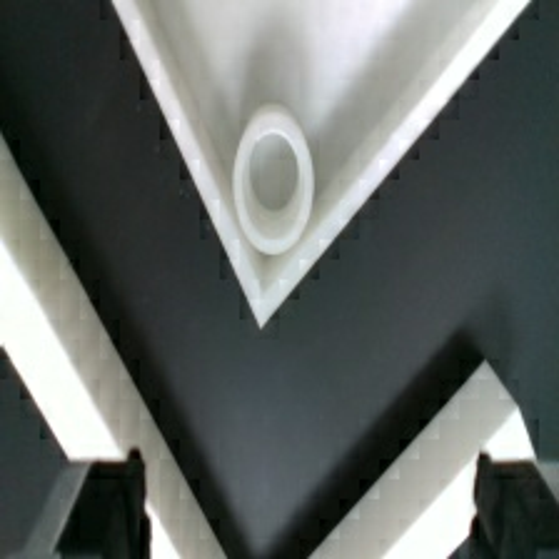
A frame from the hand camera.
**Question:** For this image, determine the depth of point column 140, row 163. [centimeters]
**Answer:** About 18.5 centimeters

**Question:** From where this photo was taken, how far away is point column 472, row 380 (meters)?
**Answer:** About 0.204 meters

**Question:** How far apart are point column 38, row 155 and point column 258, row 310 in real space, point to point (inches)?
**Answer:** About 4.3 inches

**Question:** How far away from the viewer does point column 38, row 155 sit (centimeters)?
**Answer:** About 18.2 centimeters

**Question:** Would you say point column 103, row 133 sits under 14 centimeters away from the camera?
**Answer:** No

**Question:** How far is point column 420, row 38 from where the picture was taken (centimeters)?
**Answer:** About 17.7 centimeters

